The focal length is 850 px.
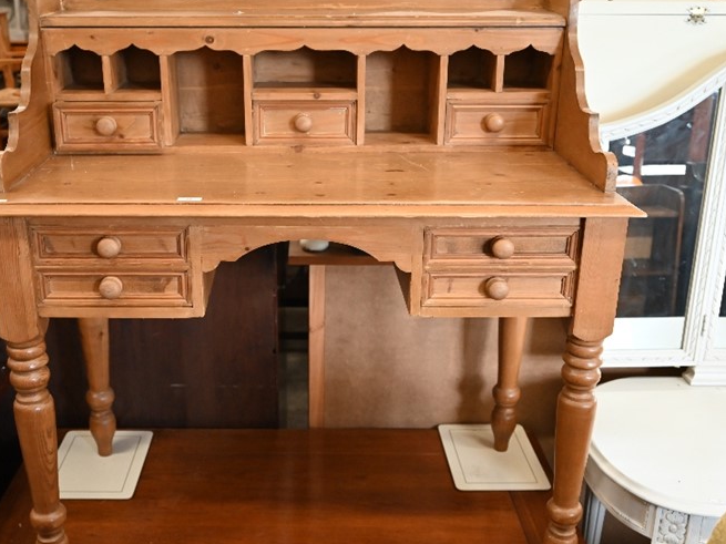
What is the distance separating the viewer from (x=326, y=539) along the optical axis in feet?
5.68

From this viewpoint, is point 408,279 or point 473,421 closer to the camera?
point 408,279

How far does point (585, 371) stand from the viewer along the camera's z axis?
151 centimetres

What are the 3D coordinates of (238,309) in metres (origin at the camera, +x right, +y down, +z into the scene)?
(-0.30, 0.09, 2.04)

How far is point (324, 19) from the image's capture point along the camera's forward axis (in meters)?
1.58

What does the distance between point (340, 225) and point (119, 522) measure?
0.85 meters

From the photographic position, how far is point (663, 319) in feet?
6.44

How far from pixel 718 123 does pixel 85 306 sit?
1.33m

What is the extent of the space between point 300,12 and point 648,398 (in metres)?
1.13

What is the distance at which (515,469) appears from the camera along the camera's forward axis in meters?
1.99

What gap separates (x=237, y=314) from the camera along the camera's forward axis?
6.70 feet

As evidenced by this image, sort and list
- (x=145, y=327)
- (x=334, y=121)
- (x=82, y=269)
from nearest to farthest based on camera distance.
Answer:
(x=82, y=269) → (x=334, y=121) → (x=145, y=327)

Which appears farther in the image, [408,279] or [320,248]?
[320,248]

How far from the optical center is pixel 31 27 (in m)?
1.52

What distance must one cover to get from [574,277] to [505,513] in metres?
0.64

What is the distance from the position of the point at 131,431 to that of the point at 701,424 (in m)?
1.31

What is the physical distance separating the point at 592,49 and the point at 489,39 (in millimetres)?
405

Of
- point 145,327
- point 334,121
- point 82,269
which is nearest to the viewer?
point 82,269

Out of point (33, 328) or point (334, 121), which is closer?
point (33, 328)

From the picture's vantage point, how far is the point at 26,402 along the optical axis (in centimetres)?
144

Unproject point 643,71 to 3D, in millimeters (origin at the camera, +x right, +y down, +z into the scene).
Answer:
(615, -441, 1912)

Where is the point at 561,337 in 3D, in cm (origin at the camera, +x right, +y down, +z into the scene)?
(48, 16, 210)

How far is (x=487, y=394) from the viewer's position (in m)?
2.15
